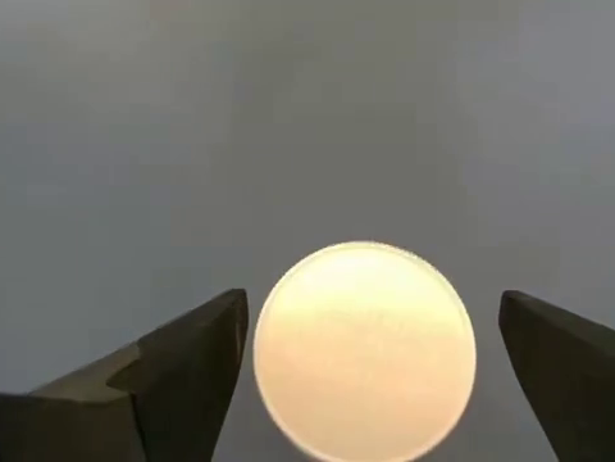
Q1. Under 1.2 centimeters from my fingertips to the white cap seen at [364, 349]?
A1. no

